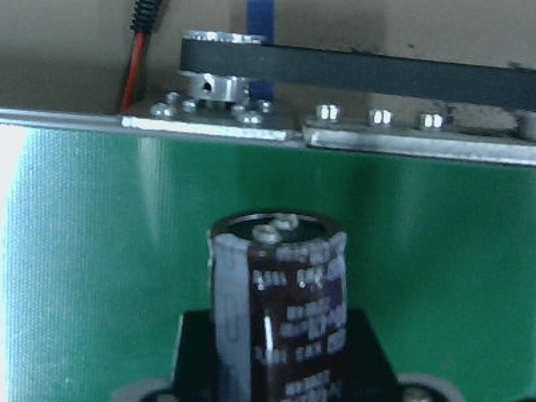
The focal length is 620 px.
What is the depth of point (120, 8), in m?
0.232
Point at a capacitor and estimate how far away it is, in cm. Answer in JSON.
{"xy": [278, 262], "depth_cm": 12.5}
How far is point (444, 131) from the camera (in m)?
0.175
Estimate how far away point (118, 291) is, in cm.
17.6
